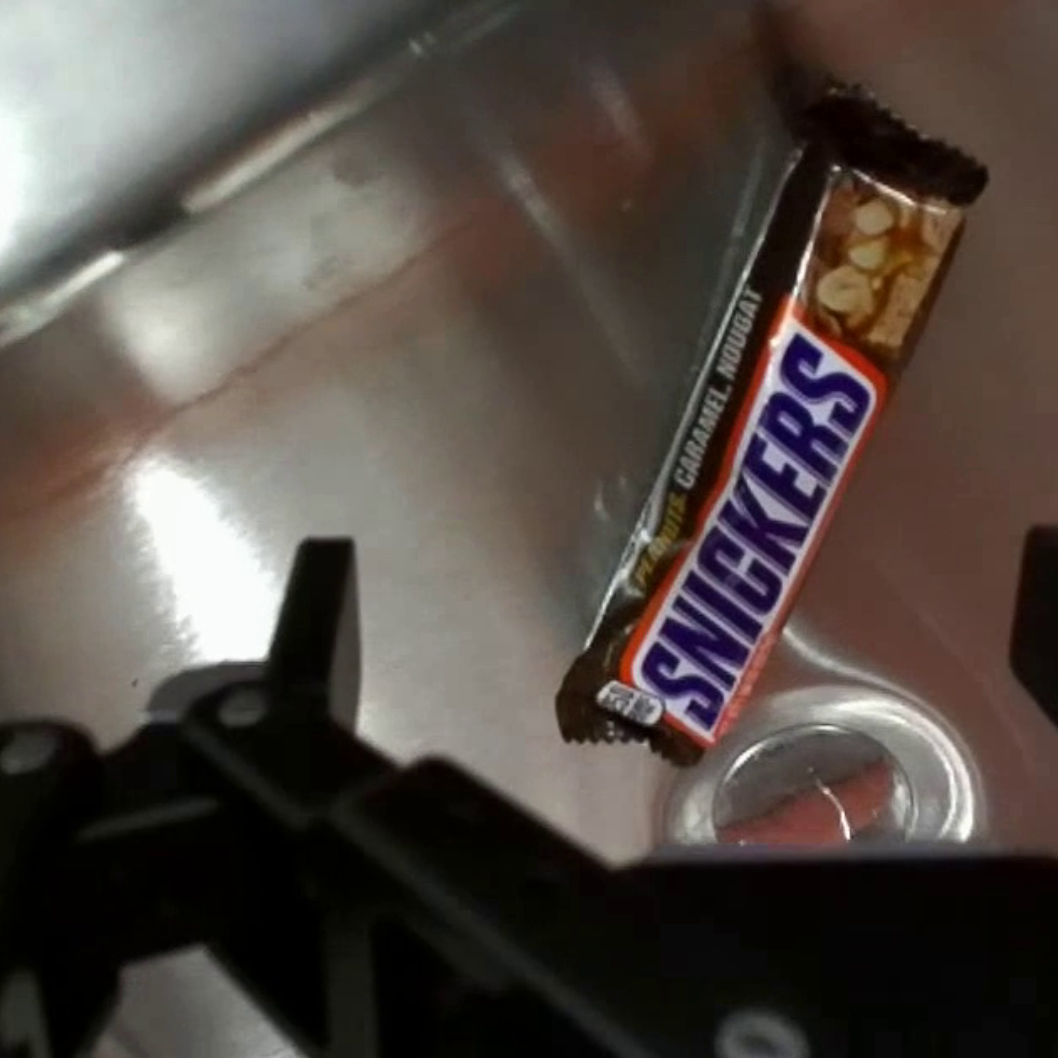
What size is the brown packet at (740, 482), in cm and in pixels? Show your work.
Real span ≈ 12.4 cm
Opposite edges: (627, 740), (900, 120)
Span in pixels = √((900 − 627)² + (740 − 120)²) = 677 px
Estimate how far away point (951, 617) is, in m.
0.250
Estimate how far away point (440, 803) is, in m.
0.094
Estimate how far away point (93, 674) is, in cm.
25.3
